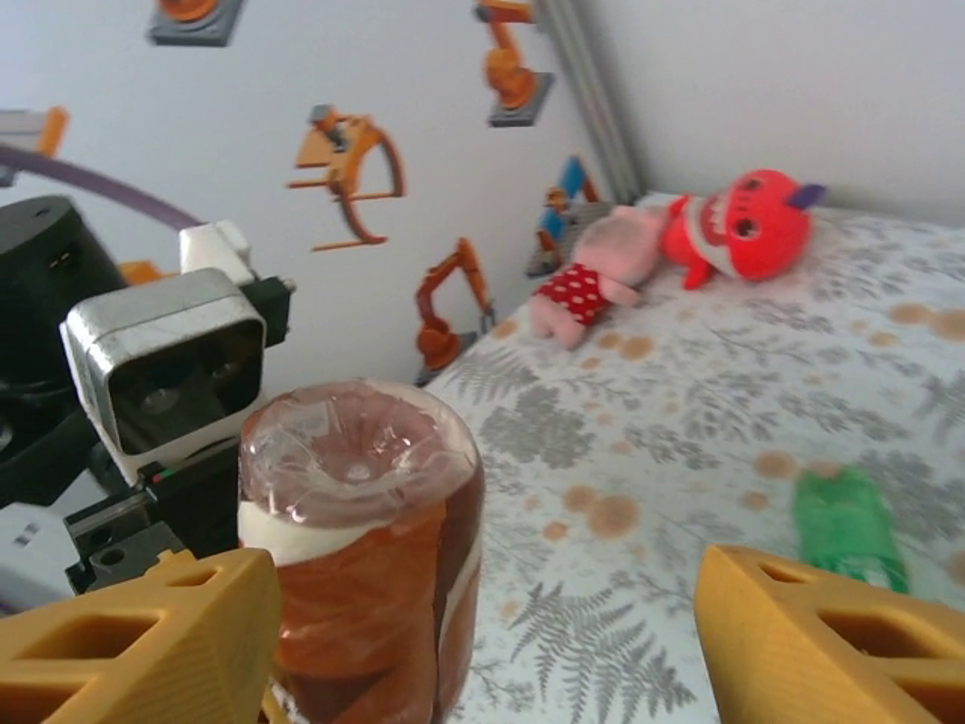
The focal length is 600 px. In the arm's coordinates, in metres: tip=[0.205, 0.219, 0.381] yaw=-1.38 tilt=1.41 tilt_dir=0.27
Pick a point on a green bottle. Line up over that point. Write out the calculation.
Green bottle: pixel (848, 521)
Spot straight below the gripper: below the image
Offset right in the image ≈ 0.107 m
Offset up in the image ≈ 0.188 m
Image right, in the arm's axes = (cos(yaw), sin(yaw)) = (cos(-1.38), sin(-1.38)) = (0.190, -0.982)
Image up, in the arm's axes = (-sin(yaw), cos(yaw)) = (0.982, 0.190)
Move = offset right · image right + offset up · image up = 0.107 · (0.190, -0.982) + 0.188 · (0.982, 0.190) = (0.205, -0.069) m
Goal = tip + move = (0.205, 0.219) + (0.205, -0.069) = (0.410, 0.150) m
Length of the move = √(0.205² + (-0.069)²) = 0.216 m
Lined up to begin with (within 0.02 m)? 0.216 ≥ 0.02, so no
